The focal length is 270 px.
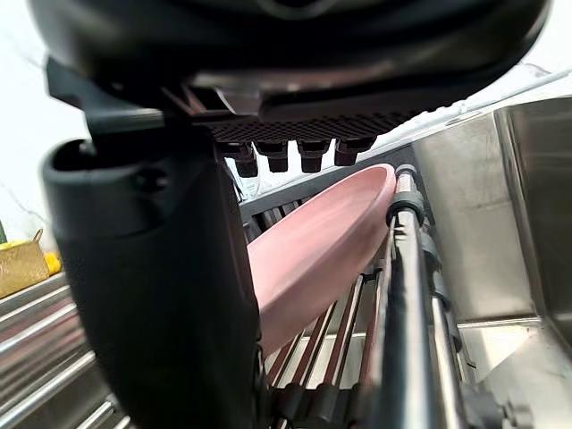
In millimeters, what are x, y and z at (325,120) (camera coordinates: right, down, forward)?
(9, -24, 66)

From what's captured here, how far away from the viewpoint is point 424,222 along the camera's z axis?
0.10 metres

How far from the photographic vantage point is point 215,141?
67 mm

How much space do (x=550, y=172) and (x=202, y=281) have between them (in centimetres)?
24.2

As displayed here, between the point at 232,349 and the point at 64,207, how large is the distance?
0.04 metres

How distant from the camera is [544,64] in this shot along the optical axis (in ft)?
1.00

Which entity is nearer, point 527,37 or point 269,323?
point 527,37

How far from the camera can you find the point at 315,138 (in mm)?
83

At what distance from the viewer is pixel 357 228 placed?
11.2 cm

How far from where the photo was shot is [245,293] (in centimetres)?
6.7

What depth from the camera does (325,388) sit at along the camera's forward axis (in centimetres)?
9.5

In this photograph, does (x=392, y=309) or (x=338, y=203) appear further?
(x=338, y=203)

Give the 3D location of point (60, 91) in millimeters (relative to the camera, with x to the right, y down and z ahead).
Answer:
(-42, -24, 50)

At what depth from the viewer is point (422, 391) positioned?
3.6 centimetres

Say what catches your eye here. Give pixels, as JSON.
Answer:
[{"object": "pink dish", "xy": [322, 242]}]

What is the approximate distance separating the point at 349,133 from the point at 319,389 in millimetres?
85

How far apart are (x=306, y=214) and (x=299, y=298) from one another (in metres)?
0.17

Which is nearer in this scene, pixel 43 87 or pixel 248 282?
pixel 248 282
